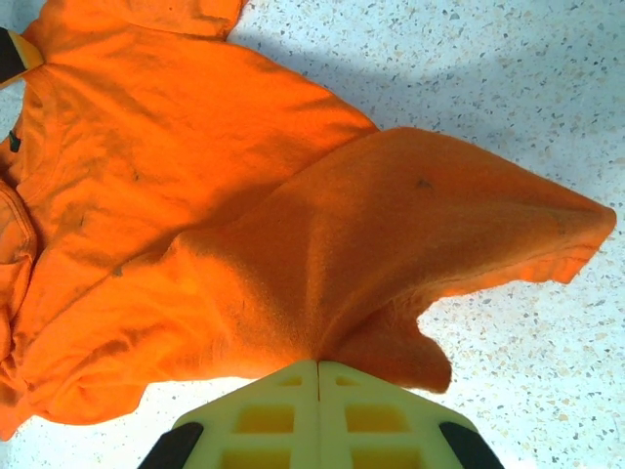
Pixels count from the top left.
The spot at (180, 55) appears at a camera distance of 30.6 centimetres.
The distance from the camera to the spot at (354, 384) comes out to 7.7 centimetres.
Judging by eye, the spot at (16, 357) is 37.8 centimetres from the camera.
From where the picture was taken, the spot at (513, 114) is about 21.1 centimetres away.
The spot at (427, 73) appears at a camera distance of 23.1 centimetres.
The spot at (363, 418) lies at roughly 7.1 centimetres from the camera.
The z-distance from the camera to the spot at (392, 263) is 14.1 centimetres.
